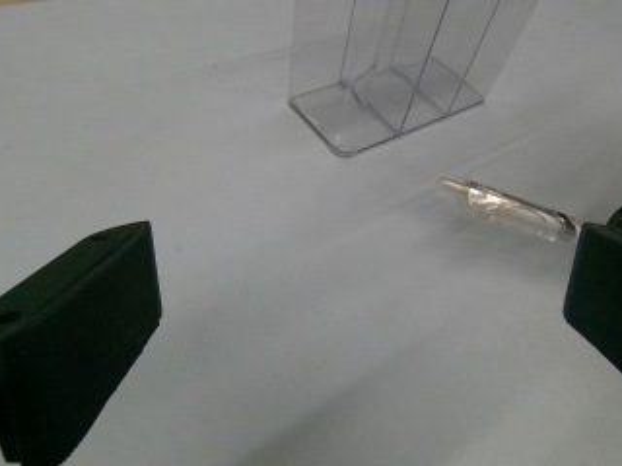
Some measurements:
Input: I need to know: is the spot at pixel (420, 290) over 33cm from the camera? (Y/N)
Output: N.
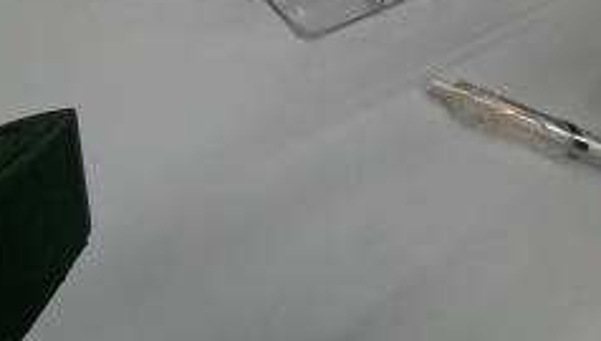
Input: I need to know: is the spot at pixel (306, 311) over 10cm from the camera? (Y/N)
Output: Y.
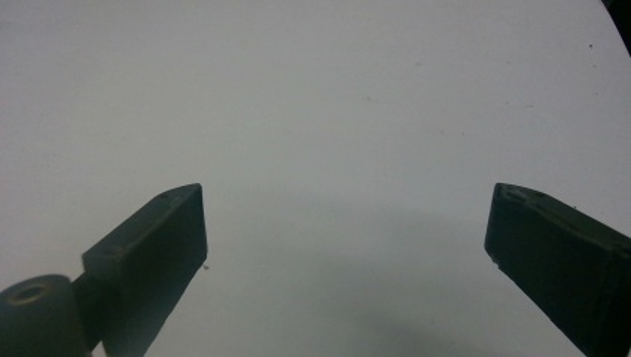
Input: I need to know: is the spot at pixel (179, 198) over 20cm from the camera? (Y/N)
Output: N.
